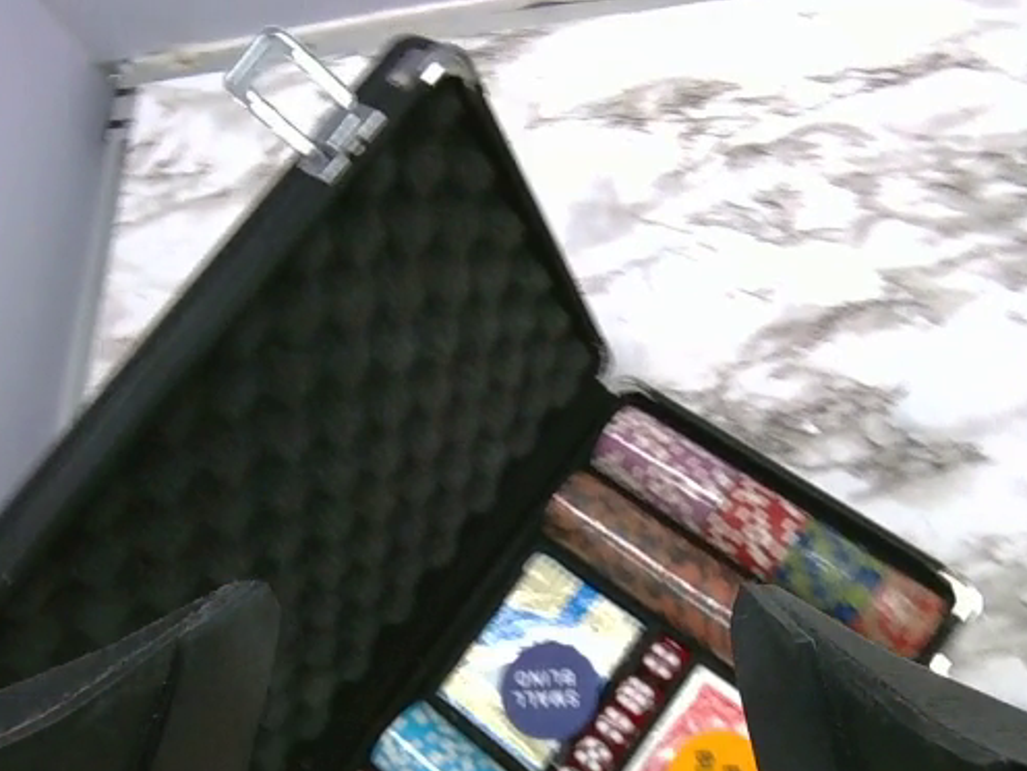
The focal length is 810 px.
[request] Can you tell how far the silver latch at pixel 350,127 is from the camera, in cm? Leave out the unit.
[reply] 25
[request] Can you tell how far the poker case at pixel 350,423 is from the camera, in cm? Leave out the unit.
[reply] 32
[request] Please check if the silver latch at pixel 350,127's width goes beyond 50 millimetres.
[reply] No.
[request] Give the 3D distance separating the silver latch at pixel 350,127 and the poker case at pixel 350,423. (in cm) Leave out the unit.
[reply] 11
